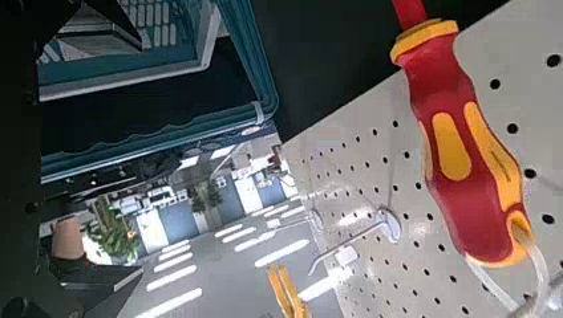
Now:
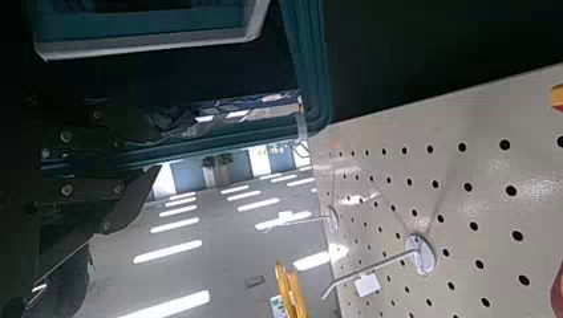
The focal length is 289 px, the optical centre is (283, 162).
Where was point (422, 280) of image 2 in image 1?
[395, 248]
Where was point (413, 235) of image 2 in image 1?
[380, 209]
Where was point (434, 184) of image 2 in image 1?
[385, 161]
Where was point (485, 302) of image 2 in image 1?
[441, 248]
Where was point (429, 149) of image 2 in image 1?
[374, 132]
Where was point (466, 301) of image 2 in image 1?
[429, 253]
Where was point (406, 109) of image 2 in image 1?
[352, 104]
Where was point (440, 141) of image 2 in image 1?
[379, 123]
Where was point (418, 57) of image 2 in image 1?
[354, 63]
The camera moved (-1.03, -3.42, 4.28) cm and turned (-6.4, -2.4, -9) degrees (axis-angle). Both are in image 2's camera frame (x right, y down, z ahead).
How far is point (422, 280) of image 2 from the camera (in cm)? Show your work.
In image 1: (395, 248)
Lens distortion: small
Corrected for the turn = (395, 248) rotated by (6.4, 2.4, 9) degrees = (393, 232)
Disparity in y = 232 - 280 = -48 px
Pixels from centre = 232 - 162 = 70 px
Depth = (focal length * move down - pixels from centre * move ahead) / disparity = (289 * (-3.42) - 70 * 4.28) / (-48) = (-988.38 - 299.6) / (-48) = -1287.98 / (-48) = 26.8 cm
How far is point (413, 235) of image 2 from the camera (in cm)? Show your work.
In image 1: (380, 209)
Lens distortion: small
Corrected for the turn = (380, 209) rotated by (6.4, 2.4, 9) degrees = (386, 192)
Disparity in y = 192 - 235 = -43 px
Pixels from centre = 192 - 162 = 30 px
Depth = (focal length * move down - pixels from centre * move ahead) / disparity = (289 * (-3.42) - 30 * 4.28) / (-43) = (-988.38 - 128.4) / (-43) = -1116.78 / (-43) = 26.0 cm
